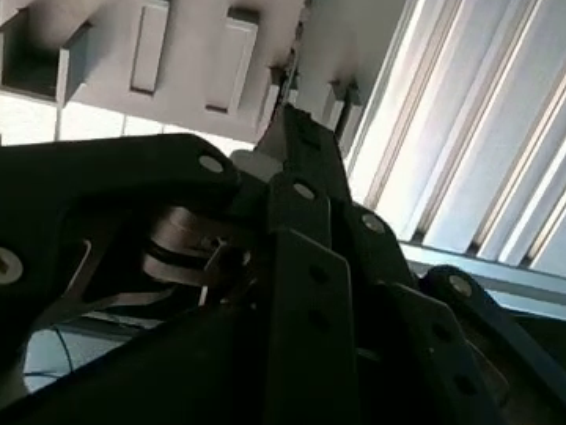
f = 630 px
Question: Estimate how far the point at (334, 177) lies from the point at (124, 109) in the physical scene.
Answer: 0.239m.

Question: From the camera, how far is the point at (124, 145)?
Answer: 0.108m.

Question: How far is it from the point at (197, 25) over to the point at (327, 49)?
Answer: 0.072m.

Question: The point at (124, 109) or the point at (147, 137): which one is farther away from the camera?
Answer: The point at (124, 109).

